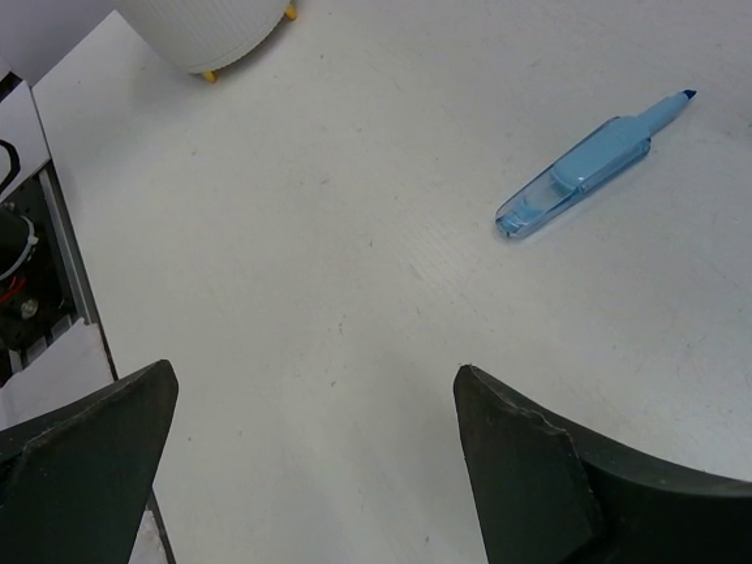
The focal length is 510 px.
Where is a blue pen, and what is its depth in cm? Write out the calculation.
Pixel: (617, 143)
Edge pixels: (497, 225), (695, 92)
Span in the image = sqrt((695 - 497)**2 + (225 - 92)**2) = 239 px
True span ~ 11.7 cm
Depth = focal length * true span / span in the image = 510 * 11.7 / 239 = 25.0 cm
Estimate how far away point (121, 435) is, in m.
0.114
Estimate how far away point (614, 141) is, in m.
0.257
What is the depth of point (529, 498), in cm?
9.5
